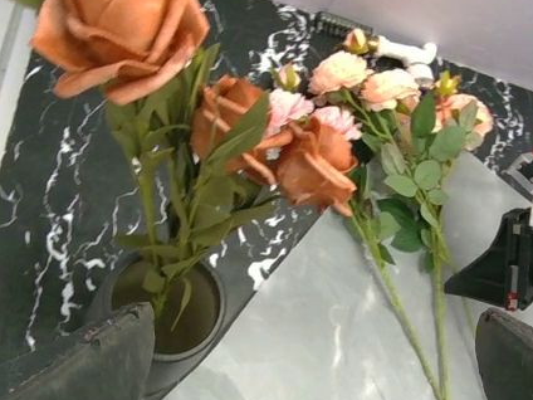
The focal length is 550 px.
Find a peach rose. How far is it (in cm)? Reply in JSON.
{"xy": [121, 30], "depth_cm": 16.4}
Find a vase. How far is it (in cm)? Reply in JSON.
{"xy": [184, 336], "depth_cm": 32.2}
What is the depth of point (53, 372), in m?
0.094
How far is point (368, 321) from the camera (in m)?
0.601
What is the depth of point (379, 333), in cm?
60.1
